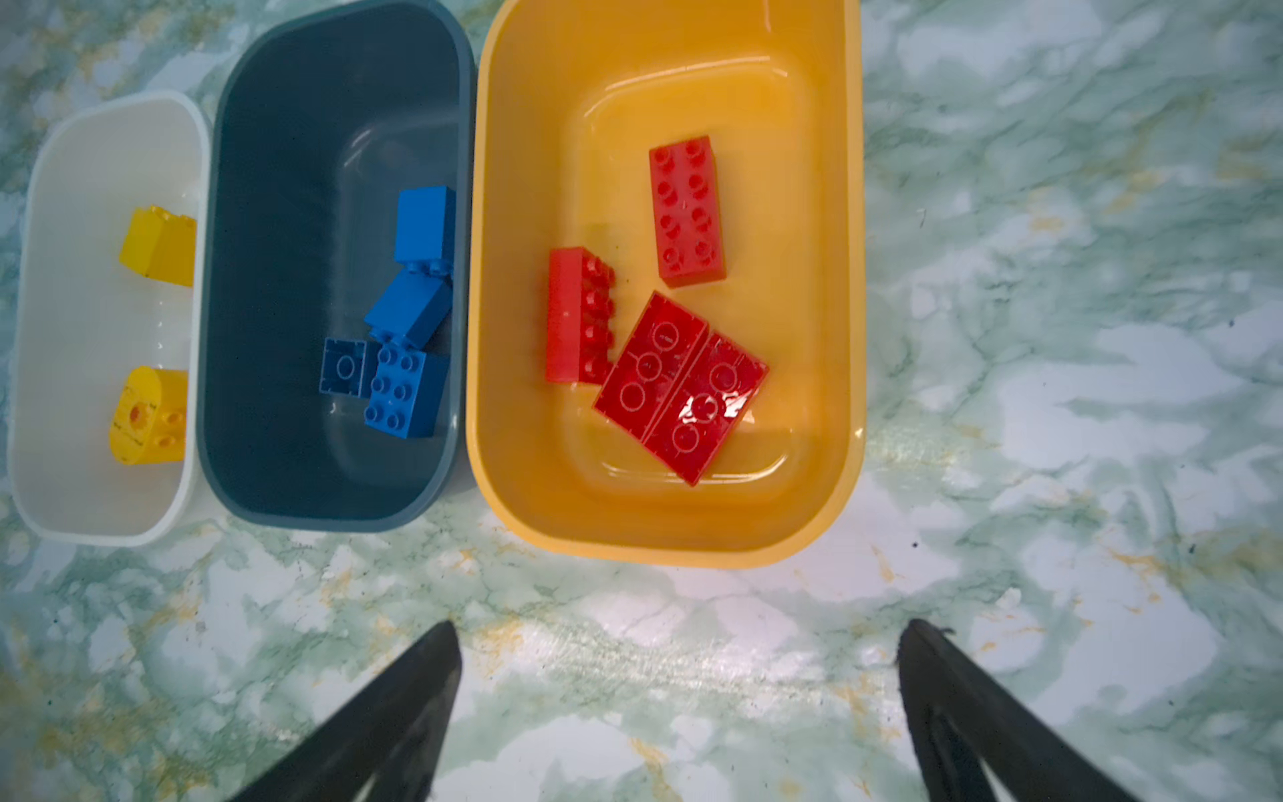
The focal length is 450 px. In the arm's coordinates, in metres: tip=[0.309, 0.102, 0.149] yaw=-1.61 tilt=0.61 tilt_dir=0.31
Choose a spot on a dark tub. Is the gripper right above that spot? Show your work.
Dark tub: pixel (278, 208)
Going straight down, the gripper lands at: (716, 557)
Error right in the picture ≈ -0.265 m
Error up in the picture ≈ 0.172 m
Picture right, in the arm's axes = (cos(yaw), sin(yaw)) = (cos(-1.61), sin(-1.61)) = (-0.039, -0.999)
Picture up, in the arm's axes = (-sin(yaw), cos(yaw)) = (0.999, -0.039)
Move = error right * picture right + error up * picture up = -0.265 * (-0.039, -0.999) + 0.172 * (0.999, -0.039) = (0.182, 0.258) m
Goal = tip + move = (0.309, 0.102) + (0.182, 0.258) = (0.491, 0.360) m
Length of the move = sqrt(0.182^2 + 0.258^2) = 0.316 m
Lined up (within 0.02 m)? 0.316 >= 0.02, so no
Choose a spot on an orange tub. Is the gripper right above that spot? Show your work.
Orange tub: pixel (799, 278)
Going straight down, the gripper lands at: (716, 557)
Error right in the picture ≈ 0.037 m
Error up in the picture ≈ 0.115 m
Picture right, in the arm's axes = (cos(yaw), sin(yaw)) = (cos(-1.61), sin(-1.61)) = (-0.039, -0.999)
Picture up, in the arm's axes = (-sin(yaw), cos(yaw)) = (0.999, -0.039)
Move = error right * picture right + error up * picture up = 0.037 * (-0.039, -0.999) + 0.115 * (0.999, -0.039) = (0.113, -0.041) m
Goal = tip + move = (0.309, 0.102) + (0.113, -0.041) = (0.422, 0.061) m
Length of the move = sqrt(0.113^2 + (-0.041)^2) = 0.120 m
Lined up (within 0.02 m)? 0.120 >= 0.02, so no
